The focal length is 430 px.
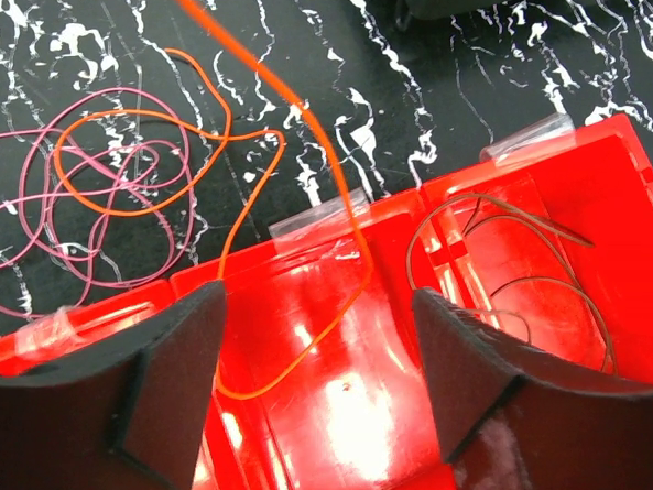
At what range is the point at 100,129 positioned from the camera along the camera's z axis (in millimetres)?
267

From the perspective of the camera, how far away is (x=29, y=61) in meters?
0.268

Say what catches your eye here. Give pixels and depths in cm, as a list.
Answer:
- glossy red tray [337,405]: 25.6 cm

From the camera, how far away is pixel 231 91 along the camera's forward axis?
0.280 m

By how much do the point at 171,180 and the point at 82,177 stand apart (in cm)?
5.3

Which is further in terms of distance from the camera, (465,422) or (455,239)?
(455,239)

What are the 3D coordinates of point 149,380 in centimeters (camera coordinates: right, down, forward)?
(-3.3, 2.5, 8.0)

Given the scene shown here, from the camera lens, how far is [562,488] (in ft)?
0.209

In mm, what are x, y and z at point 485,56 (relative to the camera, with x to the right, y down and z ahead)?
(114, -135, 304)

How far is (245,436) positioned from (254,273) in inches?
2.69

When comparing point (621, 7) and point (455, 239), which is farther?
point (621, 7)

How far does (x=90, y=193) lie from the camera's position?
0.856 ft

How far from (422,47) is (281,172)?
135 millimetres

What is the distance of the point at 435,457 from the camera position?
0.258 metres

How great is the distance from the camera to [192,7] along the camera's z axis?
28.3 centimetres

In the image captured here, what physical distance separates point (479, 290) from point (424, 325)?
7.2 cm

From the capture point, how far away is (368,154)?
0.931 feet

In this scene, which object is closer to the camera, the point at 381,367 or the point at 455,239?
the point at 455,239
